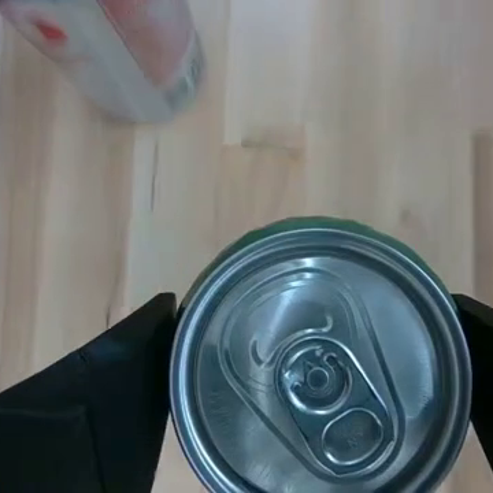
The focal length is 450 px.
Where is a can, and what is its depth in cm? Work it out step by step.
Location: (321, 369)
Edge pixels: (171, 356), (467, 353)
Size in the image = sqrt((467 - 171)**2 + (356 - 353)**2) = 296 px
Real size ~ 5.7 cm
Depth = focal length * real size / size in the image = 450 * 5.7 / 296 = 8.7 cm
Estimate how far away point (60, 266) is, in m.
0.224
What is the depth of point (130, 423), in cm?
7.4
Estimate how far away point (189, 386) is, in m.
0.084
